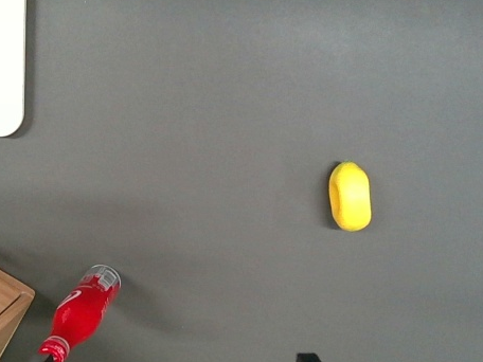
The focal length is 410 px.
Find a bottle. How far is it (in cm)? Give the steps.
Pixel: (79, 313)
Endpoints: (64, 300), (97, 328)
Span in pixels = sqrt((97 - 64)^2 + (328 - 300)^2) = 43 px
Real span: about 5.1 cm
Distance = focal length * real span / span in pixels = 410 * 5.1 / 43 = 48.6 cm
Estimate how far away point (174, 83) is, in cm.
49.5
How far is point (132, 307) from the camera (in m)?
0.594
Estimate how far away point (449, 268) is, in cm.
54.4
